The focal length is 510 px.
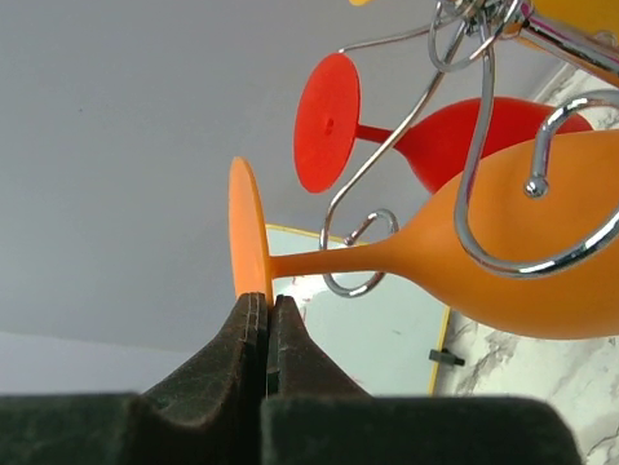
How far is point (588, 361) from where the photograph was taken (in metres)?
0.47

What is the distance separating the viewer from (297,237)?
0.69 meters

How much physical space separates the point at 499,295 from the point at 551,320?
0.02m

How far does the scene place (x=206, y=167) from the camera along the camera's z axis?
65.1cm

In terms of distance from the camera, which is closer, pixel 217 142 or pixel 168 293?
pixel 217 142

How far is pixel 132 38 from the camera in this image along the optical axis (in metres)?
0.50

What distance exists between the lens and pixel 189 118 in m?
0.59

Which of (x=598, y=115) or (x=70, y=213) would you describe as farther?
(x=70, y=213)

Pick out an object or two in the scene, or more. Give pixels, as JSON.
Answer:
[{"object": "orange wine glass", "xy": [597, 297]}]

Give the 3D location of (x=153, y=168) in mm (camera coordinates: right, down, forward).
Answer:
(-199, -81, 638)

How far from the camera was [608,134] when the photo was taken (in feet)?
0.56

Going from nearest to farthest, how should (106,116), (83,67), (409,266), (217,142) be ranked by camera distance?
1. (409,266)
2. (83,67)
3. (106,116)
4. (217,142)

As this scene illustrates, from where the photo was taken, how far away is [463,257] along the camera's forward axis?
163mm

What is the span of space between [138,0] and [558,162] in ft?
1.45

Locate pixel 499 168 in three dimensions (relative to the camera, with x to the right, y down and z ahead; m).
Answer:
(0.062, -0.021, 0.169)

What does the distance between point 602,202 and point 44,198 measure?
2.180ft

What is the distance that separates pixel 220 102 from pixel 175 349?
0.61 m

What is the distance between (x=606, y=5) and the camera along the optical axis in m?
0.26
